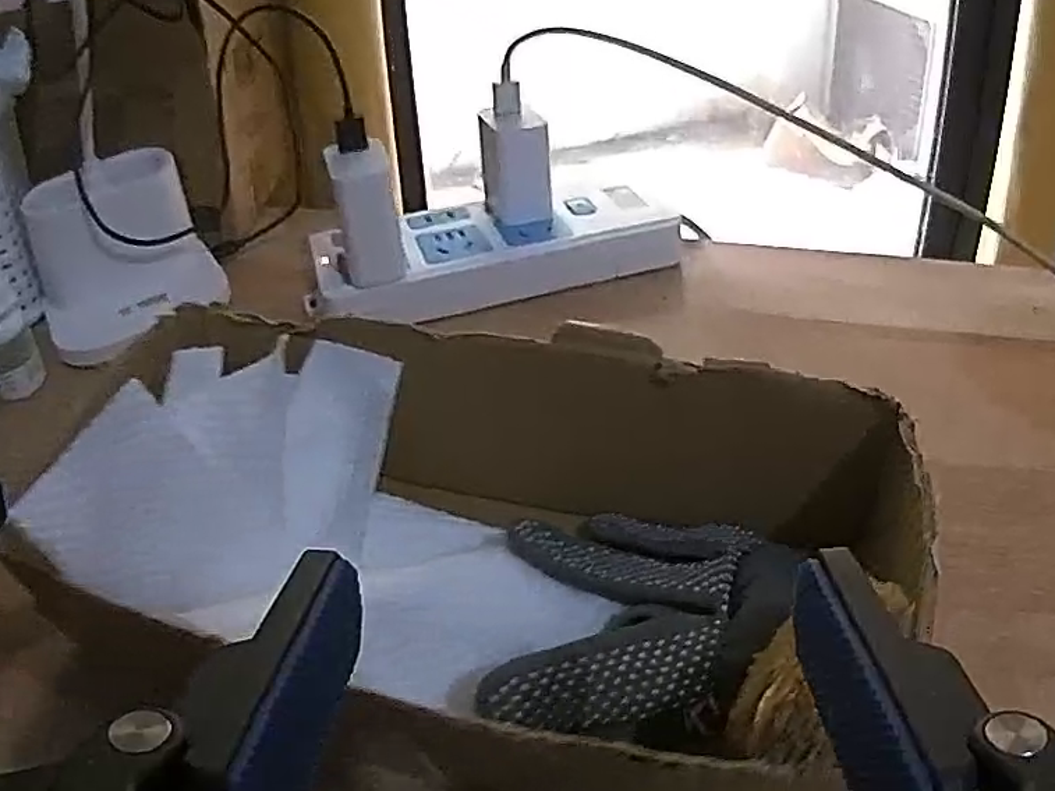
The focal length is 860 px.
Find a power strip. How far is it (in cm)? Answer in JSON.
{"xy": [467, 264], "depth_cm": 41.7}
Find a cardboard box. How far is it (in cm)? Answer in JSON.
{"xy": [506, 427], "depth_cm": 29.1}
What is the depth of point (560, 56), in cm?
212.4
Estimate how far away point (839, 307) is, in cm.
41.9
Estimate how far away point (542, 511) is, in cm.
30.3
